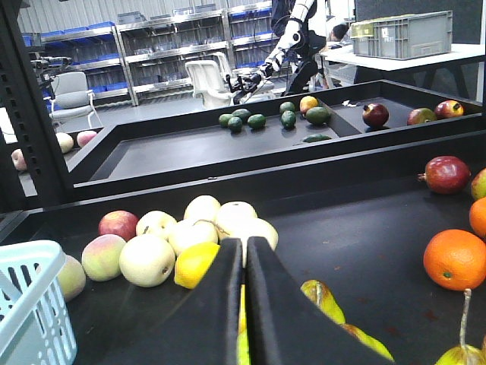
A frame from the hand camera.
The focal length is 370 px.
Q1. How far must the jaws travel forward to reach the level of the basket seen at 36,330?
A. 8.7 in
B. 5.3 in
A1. A

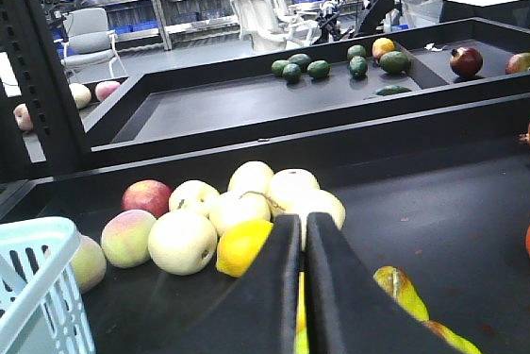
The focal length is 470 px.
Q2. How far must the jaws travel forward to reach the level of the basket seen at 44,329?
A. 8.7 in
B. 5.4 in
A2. A

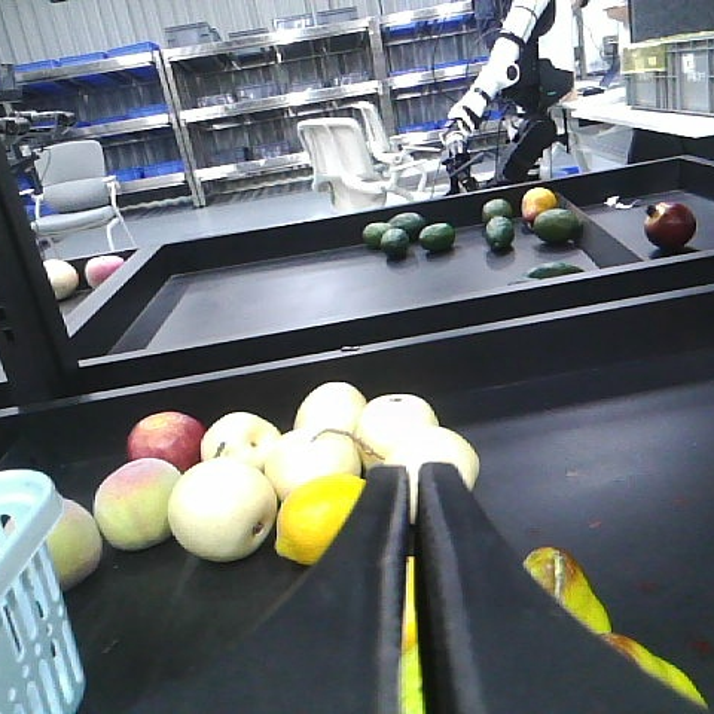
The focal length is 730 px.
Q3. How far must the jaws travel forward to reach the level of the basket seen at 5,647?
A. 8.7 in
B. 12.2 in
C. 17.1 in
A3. A

